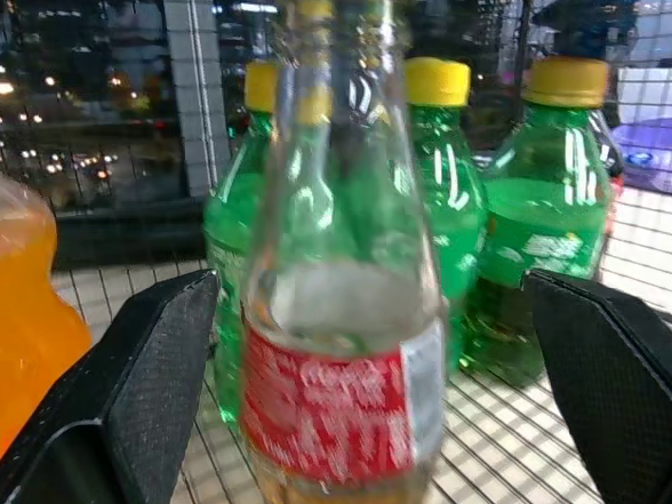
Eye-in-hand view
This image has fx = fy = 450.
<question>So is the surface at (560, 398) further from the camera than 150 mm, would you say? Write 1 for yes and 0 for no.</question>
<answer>0</answer>
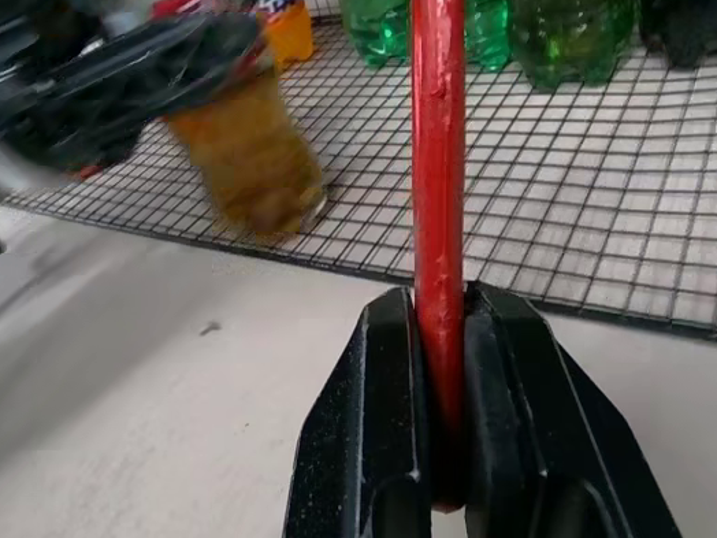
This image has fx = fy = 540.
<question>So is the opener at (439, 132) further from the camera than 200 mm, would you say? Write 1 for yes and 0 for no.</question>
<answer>0</answer>
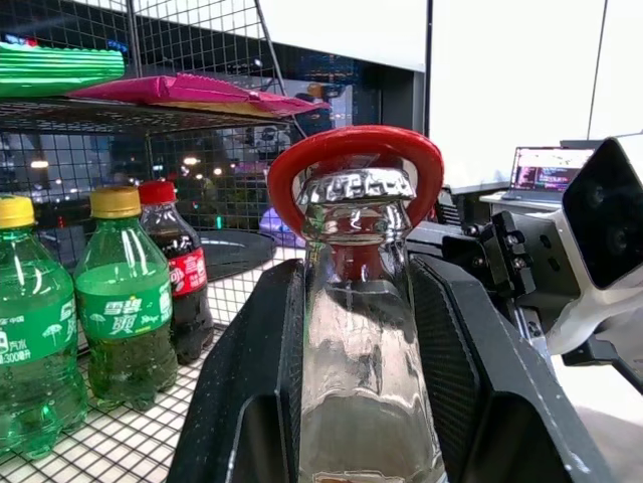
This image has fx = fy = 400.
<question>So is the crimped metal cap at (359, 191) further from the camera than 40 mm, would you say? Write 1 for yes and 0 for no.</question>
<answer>1</answer>
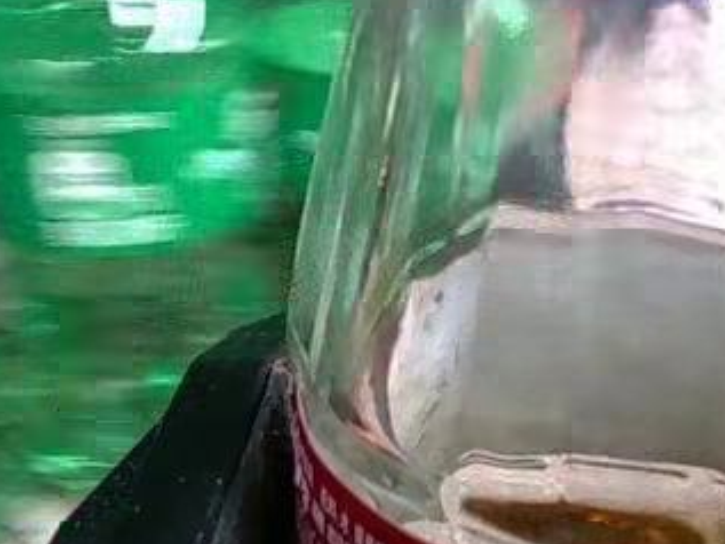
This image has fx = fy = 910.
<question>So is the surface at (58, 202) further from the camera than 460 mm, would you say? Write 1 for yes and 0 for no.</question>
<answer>0</answer>
